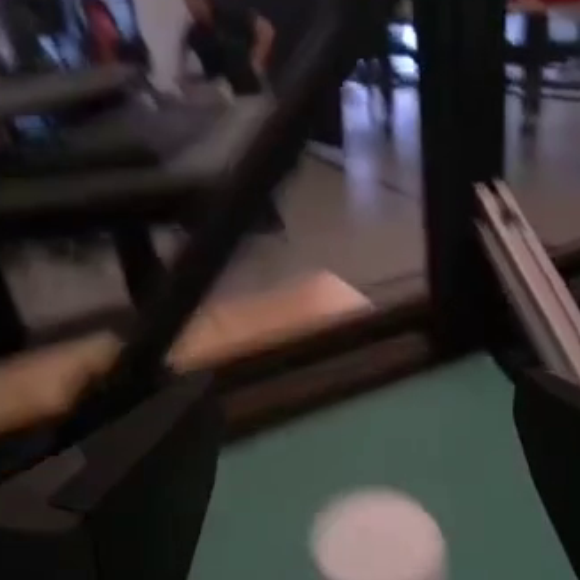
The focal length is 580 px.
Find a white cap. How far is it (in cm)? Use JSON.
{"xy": [375, 540], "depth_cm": 15.0}
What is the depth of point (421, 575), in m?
0.14
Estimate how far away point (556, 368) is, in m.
0.28
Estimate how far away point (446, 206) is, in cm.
31.0
